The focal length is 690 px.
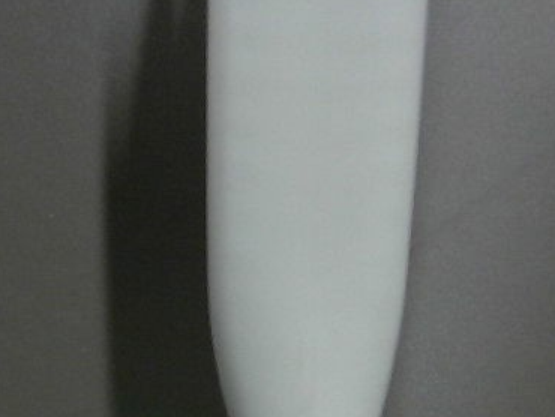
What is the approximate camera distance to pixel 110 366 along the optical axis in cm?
22.3

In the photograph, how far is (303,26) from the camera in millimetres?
121

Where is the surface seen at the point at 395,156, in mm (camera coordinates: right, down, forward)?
(21, -9, 129)

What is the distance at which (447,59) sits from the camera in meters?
0.224

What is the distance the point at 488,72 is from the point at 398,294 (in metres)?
0.116

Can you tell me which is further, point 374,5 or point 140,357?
point 140,357

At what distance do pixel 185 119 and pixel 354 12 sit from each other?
0.106 meters

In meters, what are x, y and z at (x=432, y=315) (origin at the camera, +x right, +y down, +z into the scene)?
(0.051, 0.035, 0.230)

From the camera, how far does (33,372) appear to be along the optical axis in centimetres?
22.2

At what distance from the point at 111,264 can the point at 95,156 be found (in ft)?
0.115

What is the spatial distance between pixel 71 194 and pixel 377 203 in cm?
12.4

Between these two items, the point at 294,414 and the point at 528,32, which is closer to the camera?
the point at 294,414

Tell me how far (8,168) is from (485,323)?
0.162m

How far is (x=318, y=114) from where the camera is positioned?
12.2cm

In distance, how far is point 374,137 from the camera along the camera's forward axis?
12.5 centimetres

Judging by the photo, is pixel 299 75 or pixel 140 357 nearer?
pixel 299 75

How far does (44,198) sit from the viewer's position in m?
0.218

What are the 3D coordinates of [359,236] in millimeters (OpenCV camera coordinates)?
(15, 5, 126)

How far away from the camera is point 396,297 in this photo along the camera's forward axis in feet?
0.444

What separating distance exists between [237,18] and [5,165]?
4.86 inches

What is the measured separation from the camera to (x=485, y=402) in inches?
9.18
